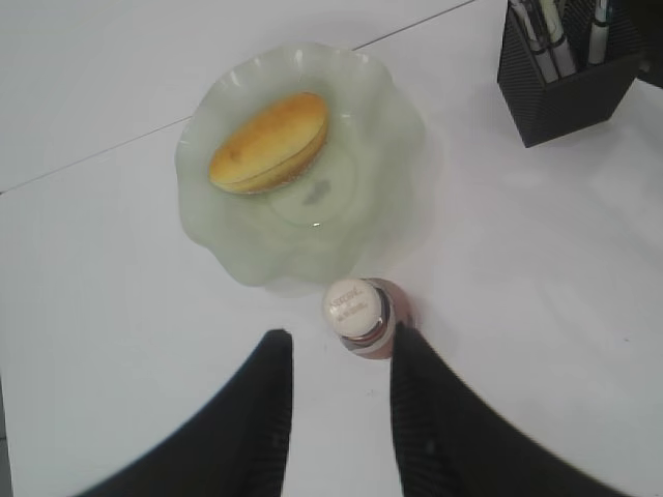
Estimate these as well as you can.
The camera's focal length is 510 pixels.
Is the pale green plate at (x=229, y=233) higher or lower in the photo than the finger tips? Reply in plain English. In the photo, the pale green plate at (x=229, y=233) appears higher than the finger tips.
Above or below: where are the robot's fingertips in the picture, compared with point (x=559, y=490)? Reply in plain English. The robot's fingertips appear above point (x=559, y=490) in the picture.
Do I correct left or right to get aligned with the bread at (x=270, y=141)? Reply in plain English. Measured against the claw, the bread at (x=270, y=141) lies left.
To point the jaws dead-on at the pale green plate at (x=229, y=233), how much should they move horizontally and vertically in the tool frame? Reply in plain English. The in-plane displacement from the gripper axis to the pale green plate at (x=229, y=233) amounts to 9.5 cm left and 9.0 cm down.
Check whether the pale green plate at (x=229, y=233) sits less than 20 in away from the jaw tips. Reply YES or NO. YES
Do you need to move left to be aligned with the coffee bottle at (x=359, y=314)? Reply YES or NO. NO
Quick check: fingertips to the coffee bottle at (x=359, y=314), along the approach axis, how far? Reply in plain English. Measured along the approach axis, the fingertips are short of the coffee bottle at (x=359, y=314) by 14.0 cm.
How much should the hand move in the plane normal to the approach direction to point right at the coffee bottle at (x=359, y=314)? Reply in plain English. To line the gripper up with the coffee bottle at (x=359, y=314) in its own frame, it should move 1.2 cm right and 6.8 cm down.
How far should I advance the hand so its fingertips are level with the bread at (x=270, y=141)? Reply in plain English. To be level with the bread at (x=270, y=141), the gripper must still advance 32.5 cm.
